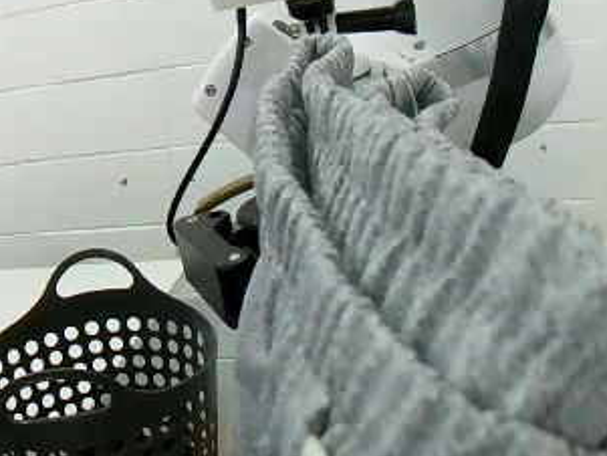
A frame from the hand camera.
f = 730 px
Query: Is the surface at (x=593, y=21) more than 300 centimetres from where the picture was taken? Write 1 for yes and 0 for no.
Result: 0
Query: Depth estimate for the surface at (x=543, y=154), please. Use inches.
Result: I'd say 63.0 inches.
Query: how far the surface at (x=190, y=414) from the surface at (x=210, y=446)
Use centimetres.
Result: About 7.5 centimetres.
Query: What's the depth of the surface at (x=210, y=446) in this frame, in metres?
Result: Close to 0.636 metres.
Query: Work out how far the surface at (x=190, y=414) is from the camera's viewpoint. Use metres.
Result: Roughly 0.577 metres from the viewpoint.
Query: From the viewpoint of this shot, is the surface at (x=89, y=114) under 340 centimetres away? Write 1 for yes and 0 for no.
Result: 1
